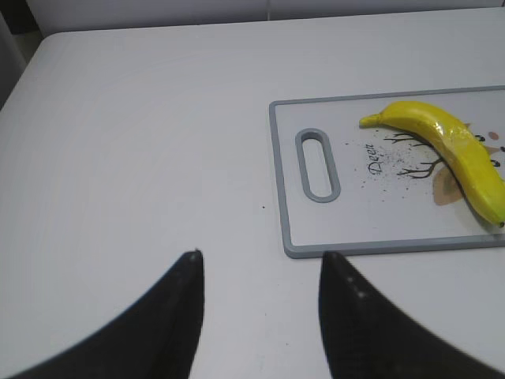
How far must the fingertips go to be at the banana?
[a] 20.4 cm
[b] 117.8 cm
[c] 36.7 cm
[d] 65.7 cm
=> c
